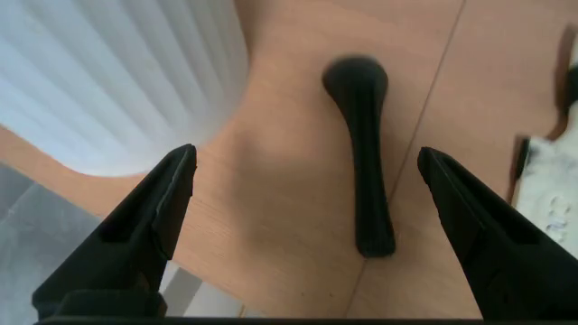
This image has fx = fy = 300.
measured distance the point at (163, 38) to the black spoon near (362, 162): 5.4 in
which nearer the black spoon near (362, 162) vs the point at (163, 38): the point at (163, 38)
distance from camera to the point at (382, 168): 8.3 in
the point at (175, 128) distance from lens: 7.6 in
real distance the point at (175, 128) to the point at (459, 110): 8.5 in
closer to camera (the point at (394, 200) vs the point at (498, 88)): the point at (394, 200)
